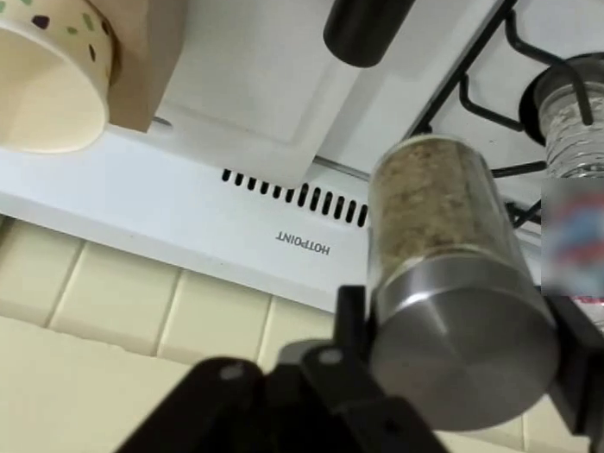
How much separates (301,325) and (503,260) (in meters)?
0.402

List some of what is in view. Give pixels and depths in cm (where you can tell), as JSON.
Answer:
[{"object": "paper cup", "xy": [6, 57], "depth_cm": 29.3}, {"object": "glass jar", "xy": [439, 204]}]

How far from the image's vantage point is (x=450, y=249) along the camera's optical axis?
0.490 feet

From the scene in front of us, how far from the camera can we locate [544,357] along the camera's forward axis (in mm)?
141

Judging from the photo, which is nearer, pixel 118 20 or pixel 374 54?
pixel 118 20

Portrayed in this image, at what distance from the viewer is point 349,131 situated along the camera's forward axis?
19.90 inches

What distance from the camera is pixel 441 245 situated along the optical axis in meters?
0.152

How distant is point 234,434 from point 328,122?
1.190ft

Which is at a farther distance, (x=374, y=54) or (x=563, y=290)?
(x=563, y=290)

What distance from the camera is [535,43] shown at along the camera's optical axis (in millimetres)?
440

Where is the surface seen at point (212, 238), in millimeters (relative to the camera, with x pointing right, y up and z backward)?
(-70, -10, -505)

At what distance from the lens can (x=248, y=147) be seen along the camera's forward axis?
19.13 inches

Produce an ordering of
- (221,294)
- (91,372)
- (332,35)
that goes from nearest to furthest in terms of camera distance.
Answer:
(332,35) → (91,372) → (221,294)

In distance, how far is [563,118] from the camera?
450 mm

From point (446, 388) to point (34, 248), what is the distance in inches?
18.00

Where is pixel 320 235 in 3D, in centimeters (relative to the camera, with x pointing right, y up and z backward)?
(1.6, -0.8, -52.2)

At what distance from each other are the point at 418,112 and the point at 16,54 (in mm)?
287

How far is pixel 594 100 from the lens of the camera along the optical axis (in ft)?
1.453
